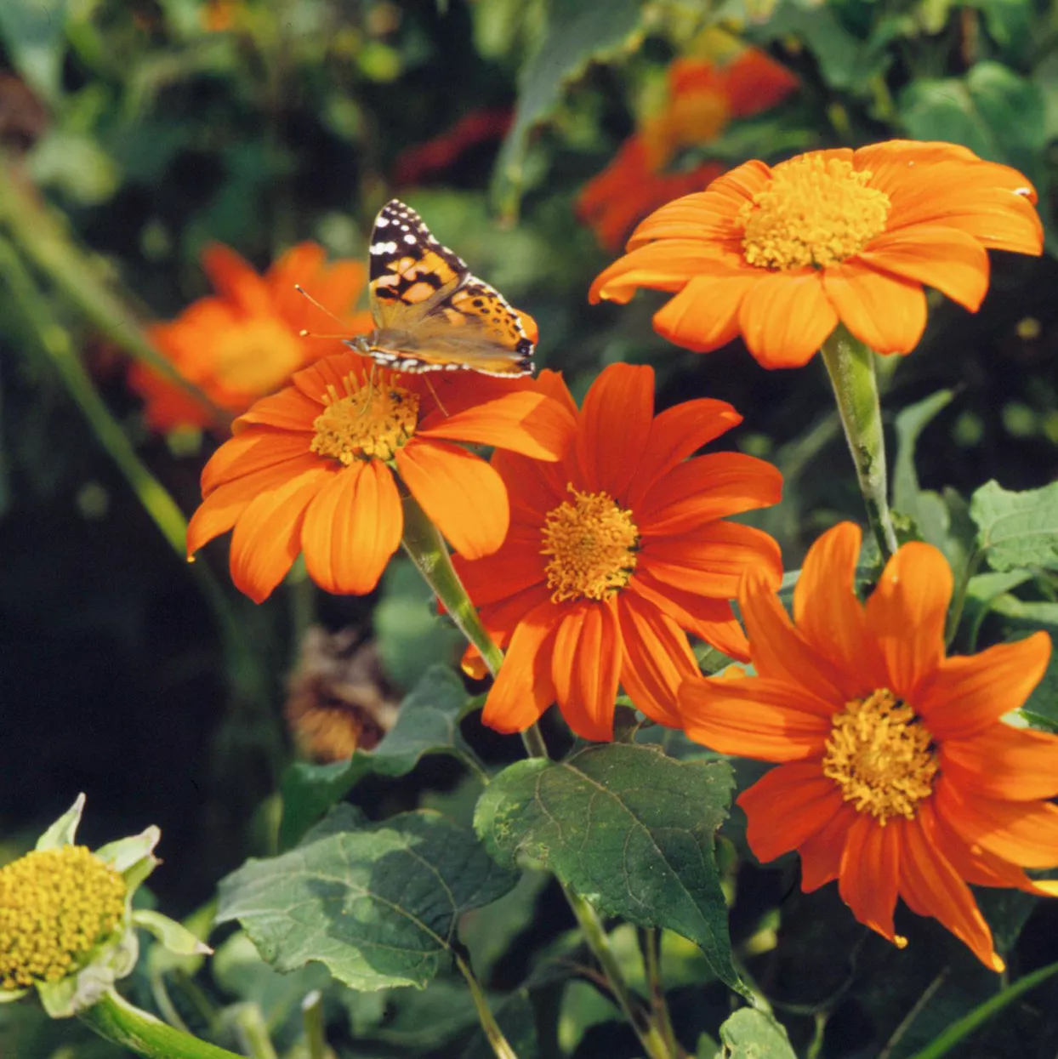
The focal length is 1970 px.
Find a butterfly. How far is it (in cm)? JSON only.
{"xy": [435, 307], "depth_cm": 34.6}
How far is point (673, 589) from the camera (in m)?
0.32
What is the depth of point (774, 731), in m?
0.30
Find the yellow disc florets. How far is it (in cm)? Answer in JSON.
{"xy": [811, 215], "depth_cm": 30.6}
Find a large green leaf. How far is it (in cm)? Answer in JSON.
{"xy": [366, 898], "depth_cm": 34.1}
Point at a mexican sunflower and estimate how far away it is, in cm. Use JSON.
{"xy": [827, 247], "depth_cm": 30.5}
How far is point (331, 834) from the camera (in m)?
0.36
